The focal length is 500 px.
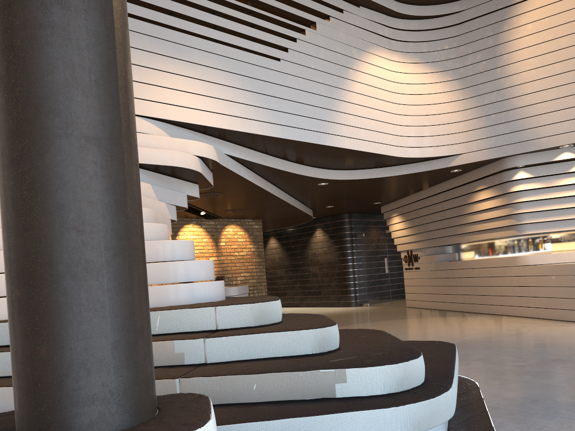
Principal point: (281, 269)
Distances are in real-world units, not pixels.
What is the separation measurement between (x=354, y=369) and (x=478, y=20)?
25.1ft

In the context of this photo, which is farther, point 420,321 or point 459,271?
point 459,271

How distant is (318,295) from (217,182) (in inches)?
324

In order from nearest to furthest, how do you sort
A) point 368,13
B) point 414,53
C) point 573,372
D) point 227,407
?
point 227,407
point 573,372
point 368,13
point 414,53

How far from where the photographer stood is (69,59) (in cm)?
127

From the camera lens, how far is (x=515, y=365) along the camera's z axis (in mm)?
4945

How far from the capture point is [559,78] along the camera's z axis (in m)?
7.47

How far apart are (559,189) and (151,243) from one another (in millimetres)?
6988

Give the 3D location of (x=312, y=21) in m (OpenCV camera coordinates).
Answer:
(0.44, -3.57, 7.12)

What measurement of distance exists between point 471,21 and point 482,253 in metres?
4.39

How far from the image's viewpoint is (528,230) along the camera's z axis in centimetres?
848

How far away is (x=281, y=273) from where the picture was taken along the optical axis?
643 inches

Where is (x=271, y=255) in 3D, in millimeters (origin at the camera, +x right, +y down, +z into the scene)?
(-345, -470, 16662)

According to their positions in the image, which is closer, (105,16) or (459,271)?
(105,16)

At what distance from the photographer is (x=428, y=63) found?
8.44m

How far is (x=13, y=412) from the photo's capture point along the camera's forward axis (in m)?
1.58

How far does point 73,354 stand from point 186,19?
5.55 meters

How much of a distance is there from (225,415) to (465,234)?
336 inches

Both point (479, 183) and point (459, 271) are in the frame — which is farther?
point (459, 271)

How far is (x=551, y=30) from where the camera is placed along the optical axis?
751 centimetres

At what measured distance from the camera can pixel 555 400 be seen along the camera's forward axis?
364cm

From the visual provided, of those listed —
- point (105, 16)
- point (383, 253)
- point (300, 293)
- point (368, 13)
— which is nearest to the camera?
point (105, 16)

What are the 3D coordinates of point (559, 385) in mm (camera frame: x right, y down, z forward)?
(2277, 953, 4058)
